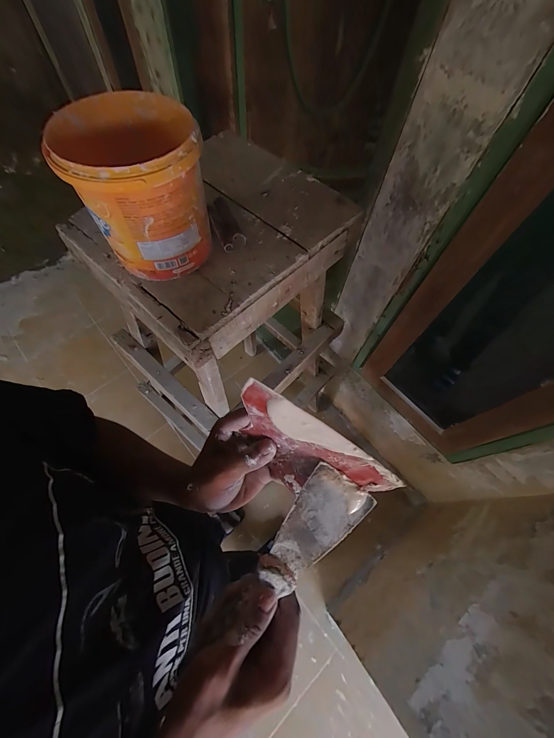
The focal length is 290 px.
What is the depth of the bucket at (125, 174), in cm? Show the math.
Edge pixels: (142, 91), (143, 279)
Actual span ≈ 24.7 cm
Span in pixels = √((143 - 142)² + (279 - 91)²) = 188 px
Depth = focal length · actual span / span in pixels = 290 · 24.7 / 188 = 38.1 cm
